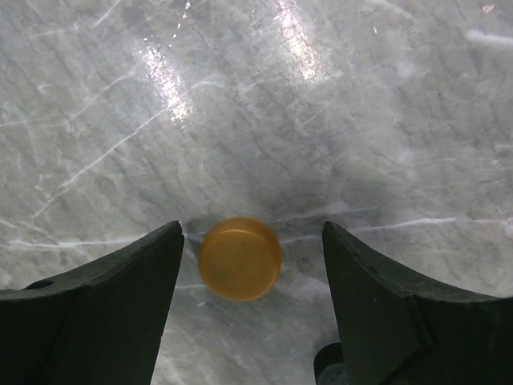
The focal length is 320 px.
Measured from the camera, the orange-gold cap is 15 cm away.
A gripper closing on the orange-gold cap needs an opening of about 4 cm.
